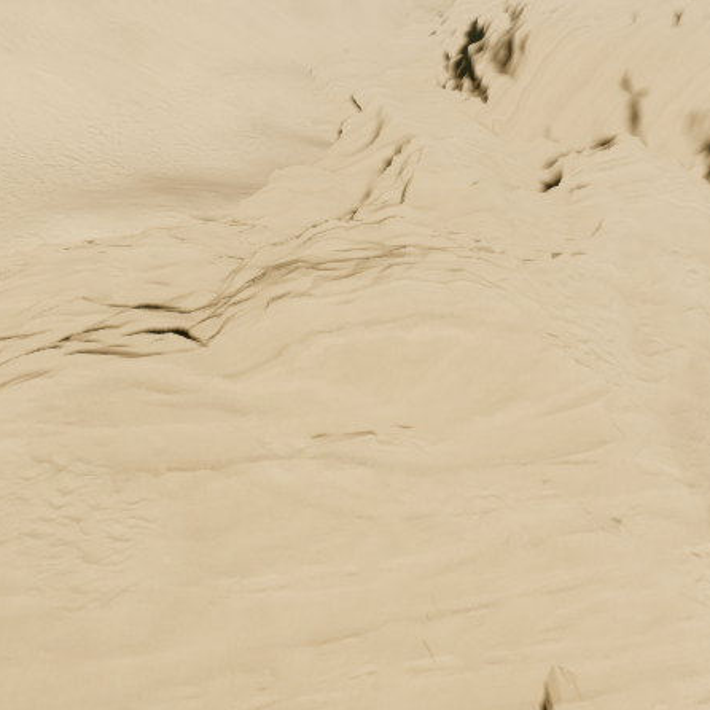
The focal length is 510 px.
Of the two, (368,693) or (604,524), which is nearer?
(604,524)

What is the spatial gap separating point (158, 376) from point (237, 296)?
122 inches

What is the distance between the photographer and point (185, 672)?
483 inches

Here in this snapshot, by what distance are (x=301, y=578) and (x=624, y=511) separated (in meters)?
9.04

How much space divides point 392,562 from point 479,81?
26767mm

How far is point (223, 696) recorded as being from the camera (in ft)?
42.2

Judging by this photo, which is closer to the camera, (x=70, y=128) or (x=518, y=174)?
(x=518, y=174)

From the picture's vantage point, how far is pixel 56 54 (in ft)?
98.2

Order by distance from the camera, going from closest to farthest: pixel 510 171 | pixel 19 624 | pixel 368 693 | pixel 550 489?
pixel 19 624 < pixel 550 489 < pixel 368 693 < pixel 510 171

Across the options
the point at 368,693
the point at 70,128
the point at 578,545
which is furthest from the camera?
the point at 70,128

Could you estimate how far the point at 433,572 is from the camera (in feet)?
45.5

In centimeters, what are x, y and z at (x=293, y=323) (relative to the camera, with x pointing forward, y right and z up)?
(1263, -145, 77)

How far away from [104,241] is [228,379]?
940cm

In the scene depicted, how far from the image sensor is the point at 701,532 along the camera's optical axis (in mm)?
14911

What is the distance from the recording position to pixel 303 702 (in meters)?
14.0

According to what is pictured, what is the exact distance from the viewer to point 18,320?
54.9 ft

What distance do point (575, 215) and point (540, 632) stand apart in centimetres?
1494

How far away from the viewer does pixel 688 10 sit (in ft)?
66.7

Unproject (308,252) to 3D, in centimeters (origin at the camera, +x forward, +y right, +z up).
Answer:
(1621, -142, 325)

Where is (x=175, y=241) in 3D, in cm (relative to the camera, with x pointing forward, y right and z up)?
(1904, -638, 414)

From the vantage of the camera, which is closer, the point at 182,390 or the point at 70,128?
the point at 182,390

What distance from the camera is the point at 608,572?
42.5 ft

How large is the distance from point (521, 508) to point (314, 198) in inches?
574
